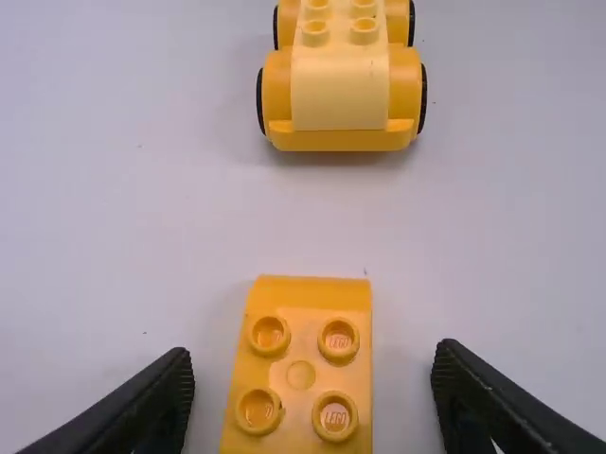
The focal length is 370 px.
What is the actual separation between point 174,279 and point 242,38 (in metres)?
0.145

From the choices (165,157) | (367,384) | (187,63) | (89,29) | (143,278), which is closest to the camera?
(367,384)

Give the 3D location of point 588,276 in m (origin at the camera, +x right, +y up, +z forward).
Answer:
(0.086, -0.014, 0.114)

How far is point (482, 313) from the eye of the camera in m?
0.109

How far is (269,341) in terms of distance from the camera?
89mm

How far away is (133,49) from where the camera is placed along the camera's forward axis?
0.202 meters

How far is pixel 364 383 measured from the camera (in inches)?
3.18

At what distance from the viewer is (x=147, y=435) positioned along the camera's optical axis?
0.071 metres

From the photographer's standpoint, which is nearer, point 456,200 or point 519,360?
point 519,360

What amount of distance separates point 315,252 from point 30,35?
0.744 feet

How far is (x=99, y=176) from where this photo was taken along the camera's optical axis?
0.150m

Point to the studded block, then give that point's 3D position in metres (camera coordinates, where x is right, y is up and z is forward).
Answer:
(305, 364), at (-0.001, -0.030, 0.084)

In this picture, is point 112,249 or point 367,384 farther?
point 112,249

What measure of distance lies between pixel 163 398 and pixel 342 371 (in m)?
0.038

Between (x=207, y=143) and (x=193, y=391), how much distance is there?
10.0cm

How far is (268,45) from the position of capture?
0.639 ft

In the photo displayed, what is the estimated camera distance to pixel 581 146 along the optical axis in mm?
143

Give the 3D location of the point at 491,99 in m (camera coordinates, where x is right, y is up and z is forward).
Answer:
(0.079, 0.058, 0.161)
